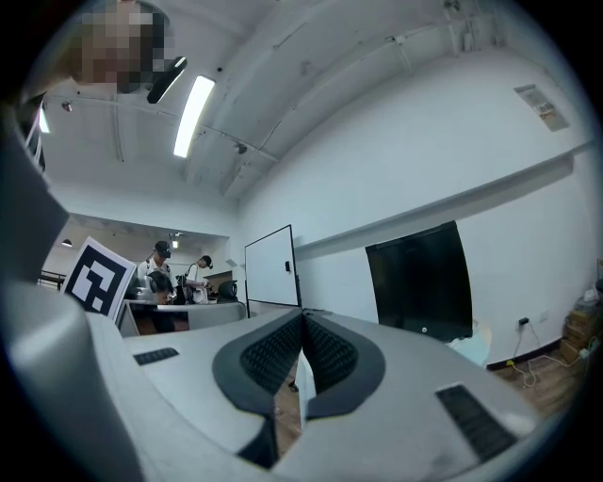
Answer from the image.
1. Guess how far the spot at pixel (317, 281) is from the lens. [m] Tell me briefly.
About 1.63m from the camera.
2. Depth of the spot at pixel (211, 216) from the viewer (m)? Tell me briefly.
It's 2.82m away.
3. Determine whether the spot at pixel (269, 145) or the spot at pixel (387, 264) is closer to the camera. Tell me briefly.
The spot at pixel (387, 264).
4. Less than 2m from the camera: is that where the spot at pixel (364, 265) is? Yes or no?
yes
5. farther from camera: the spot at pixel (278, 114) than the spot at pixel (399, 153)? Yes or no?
yes
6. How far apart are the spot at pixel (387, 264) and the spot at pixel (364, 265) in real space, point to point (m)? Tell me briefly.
About 0.74m.
